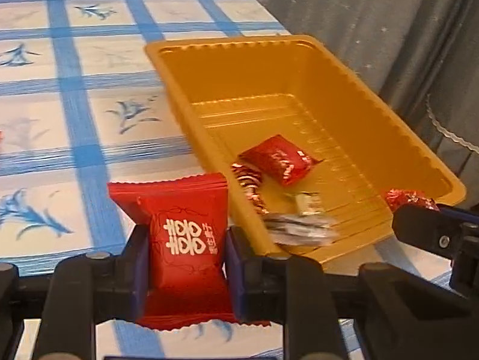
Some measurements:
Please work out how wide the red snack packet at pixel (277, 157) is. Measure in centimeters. Roughly 3.6 cm.
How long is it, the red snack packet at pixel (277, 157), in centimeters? It comes to about 5.1 cm.
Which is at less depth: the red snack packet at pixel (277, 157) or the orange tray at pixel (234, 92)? the red snack packet
